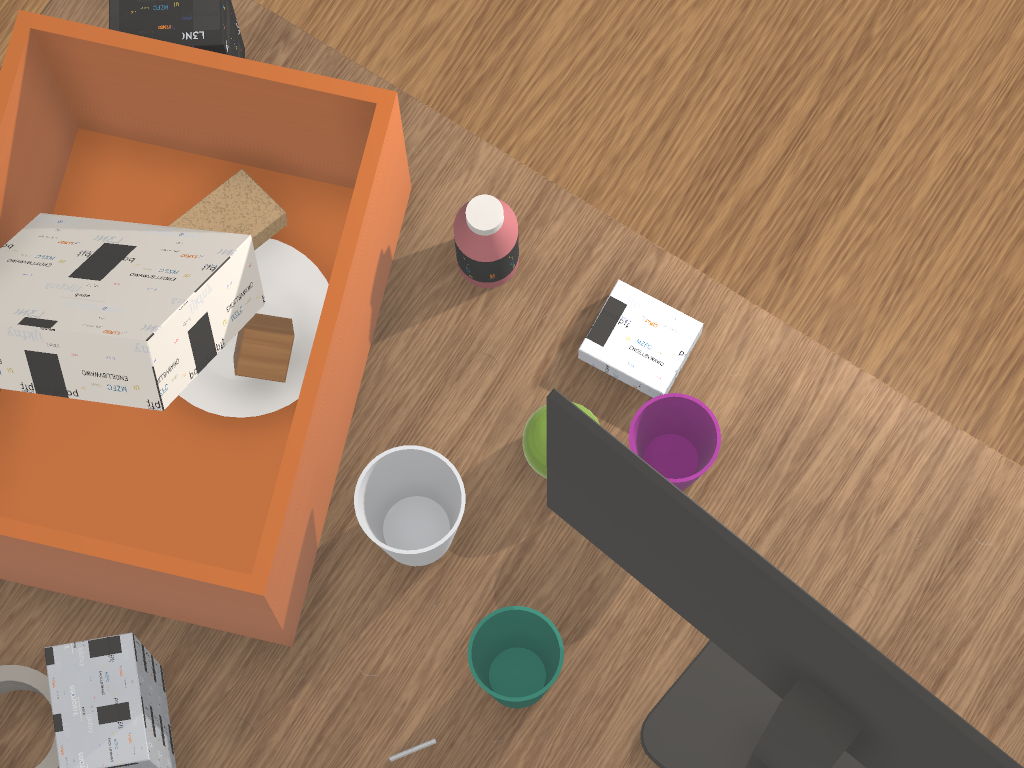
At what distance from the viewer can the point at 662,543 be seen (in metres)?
1.849

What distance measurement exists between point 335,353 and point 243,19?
40.7 cm

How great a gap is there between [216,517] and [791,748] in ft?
1.695

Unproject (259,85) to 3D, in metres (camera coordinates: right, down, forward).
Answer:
(-0.194, -0.230, 2.069)

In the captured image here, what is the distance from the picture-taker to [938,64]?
329.3 cm

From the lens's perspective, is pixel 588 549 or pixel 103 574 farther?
pixel 588 549

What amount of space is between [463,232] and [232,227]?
0.653ft

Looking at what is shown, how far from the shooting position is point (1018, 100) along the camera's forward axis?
3280 millimetres

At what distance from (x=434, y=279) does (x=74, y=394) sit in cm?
37.4

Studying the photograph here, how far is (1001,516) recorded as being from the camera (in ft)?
7.150

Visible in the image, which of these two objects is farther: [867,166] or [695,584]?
[867,166]

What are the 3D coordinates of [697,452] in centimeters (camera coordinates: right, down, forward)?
(15.1, 5.6, 219.0)

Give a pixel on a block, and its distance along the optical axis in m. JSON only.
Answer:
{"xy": [264, 348], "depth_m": 2.163}

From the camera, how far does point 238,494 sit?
7.185ft

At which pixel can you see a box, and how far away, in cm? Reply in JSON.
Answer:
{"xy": [640, 340], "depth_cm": 219.4}

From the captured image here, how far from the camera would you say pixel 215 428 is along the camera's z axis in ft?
7.234

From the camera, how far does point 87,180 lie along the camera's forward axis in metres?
2.263

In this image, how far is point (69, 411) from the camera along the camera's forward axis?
2.210 m

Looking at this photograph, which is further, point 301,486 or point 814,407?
point 814,407
